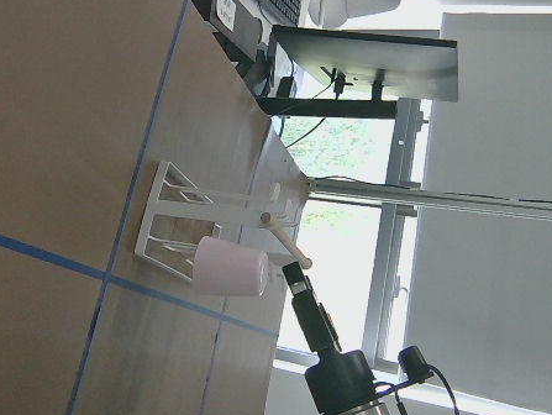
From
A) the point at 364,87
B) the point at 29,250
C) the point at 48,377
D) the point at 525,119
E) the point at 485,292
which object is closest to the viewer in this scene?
the point at 29,250

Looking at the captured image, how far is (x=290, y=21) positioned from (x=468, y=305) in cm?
158.9

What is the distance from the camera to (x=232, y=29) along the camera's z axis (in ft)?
3.361

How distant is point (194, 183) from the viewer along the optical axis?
872mm

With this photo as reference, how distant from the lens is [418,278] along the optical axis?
2.612m

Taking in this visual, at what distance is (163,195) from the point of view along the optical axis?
0.778 m

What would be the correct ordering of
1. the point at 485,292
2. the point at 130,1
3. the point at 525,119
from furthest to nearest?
the point at 525,119 → the point at 485,292 → the point at 130,1

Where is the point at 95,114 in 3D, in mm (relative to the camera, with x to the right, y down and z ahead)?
(-200, -103, 620)

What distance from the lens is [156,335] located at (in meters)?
0.816

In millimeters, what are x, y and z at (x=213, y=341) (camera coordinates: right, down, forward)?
(-112, 237, 1020)

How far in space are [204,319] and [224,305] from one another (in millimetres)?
84

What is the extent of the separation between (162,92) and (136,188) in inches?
5.36

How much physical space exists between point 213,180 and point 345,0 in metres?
1.895

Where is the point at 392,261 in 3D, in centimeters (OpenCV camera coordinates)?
(55.2, 25.6, 281.8)

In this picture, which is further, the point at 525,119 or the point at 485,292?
the point at 525,119

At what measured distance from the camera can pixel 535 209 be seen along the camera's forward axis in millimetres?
1337

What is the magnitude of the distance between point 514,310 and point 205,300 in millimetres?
1890

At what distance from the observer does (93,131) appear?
2.032ft

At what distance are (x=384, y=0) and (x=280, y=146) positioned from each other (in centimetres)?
159.3

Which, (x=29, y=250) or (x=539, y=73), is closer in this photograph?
(x=29, y=250)

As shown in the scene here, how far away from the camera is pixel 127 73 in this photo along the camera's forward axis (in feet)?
2.188

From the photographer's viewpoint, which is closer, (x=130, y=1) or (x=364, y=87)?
(x=130, y=1)

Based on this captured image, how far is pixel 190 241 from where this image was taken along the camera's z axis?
890mm
